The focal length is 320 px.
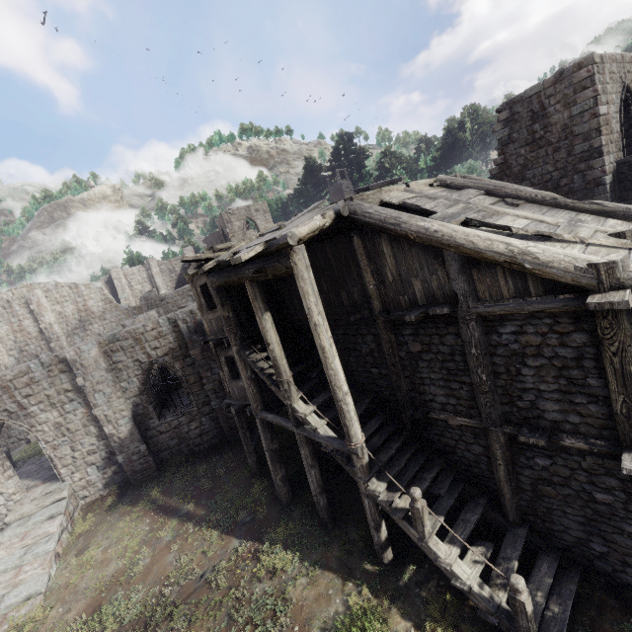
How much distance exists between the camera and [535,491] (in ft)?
23.8

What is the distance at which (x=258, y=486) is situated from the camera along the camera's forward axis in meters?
13.6

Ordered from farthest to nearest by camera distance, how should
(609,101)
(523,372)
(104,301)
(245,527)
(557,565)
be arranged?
(104,301) > (609,101) > (245,527) > (557,565) > (523,372)

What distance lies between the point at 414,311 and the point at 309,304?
8.28 ft

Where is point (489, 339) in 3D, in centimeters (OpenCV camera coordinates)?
(380, 51, 692)

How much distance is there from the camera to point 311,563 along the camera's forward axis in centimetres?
953

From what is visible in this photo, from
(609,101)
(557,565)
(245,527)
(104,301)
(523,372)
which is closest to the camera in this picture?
(523,372)

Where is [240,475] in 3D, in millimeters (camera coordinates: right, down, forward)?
(-3511, 7413, 14688)

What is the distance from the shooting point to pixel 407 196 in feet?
30.0

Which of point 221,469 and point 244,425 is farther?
point 221,469

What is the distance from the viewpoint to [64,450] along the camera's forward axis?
15.2m

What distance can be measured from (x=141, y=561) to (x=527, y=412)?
14.3m

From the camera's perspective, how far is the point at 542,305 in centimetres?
591

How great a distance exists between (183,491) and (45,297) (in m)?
27.4

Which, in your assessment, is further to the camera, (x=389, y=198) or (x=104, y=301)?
(x=104, y=301)

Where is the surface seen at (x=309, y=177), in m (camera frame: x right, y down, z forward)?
(-1.36, -29.50, 67.19)

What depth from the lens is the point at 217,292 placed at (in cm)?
1054

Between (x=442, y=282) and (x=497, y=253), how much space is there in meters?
1.35

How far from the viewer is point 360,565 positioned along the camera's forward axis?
902 centimetres

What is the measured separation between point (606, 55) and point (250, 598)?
24800 mm

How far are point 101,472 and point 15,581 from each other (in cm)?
447

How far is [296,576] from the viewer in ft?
30.5

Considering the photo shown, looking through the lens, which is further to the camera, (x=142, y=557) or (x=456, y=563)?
(x=142, y=557)
